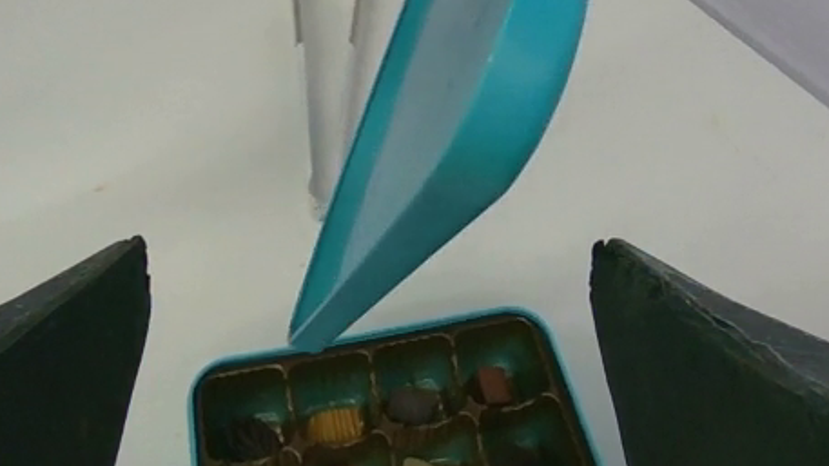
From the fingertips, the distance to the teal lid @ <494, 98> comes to 0.05 meters.
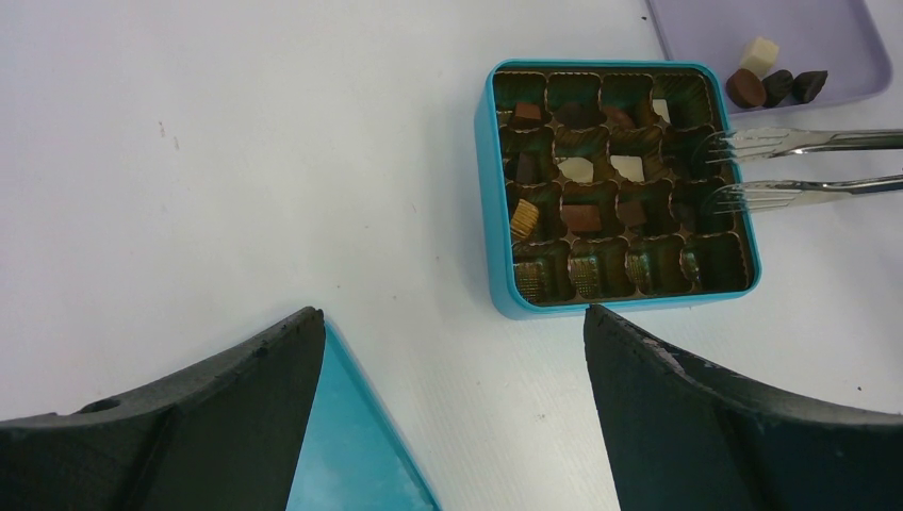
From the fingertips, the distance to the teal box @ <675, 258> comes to 0.25 meters.
